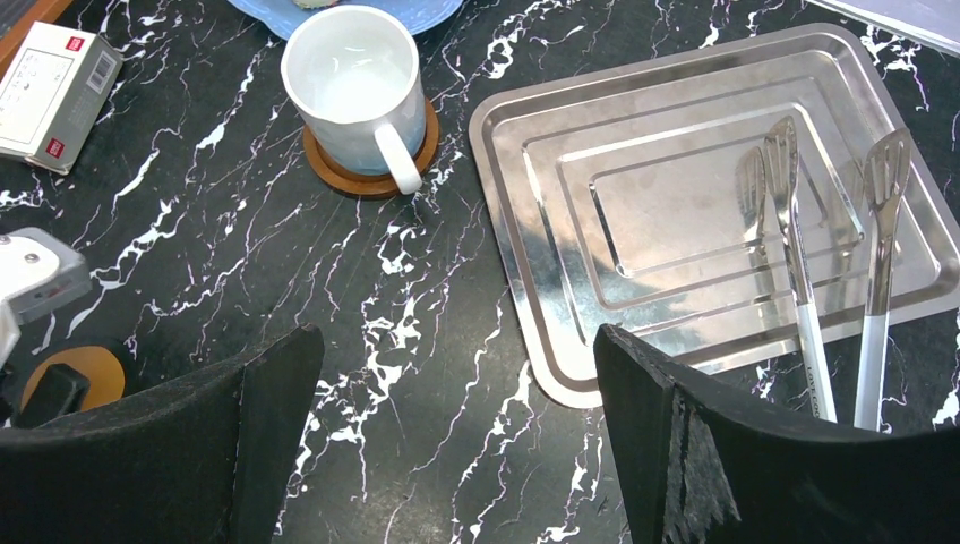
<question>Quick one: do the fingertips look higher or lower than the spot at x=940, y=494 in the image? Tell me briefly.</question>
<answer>In the image, the fingertips appear higher than the spot at x=940, y=494.</answer>
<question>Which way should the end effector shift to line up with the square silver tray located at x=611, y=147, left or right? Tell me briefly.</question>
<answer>Confirmed: right.</answer>
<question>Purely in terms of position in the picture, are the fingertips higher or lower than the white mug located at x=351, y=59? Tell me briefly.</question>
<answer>In the picture, the fingertips appear lower than the white mug located at x=351, y=59.</answer>
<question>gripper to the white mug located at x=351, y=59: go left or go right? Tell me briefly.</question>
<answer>Left!</answer>
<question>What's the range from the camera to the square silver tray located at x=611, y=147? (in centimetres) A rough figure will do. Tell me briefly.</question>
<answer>The depth is 40 cm.</answer>
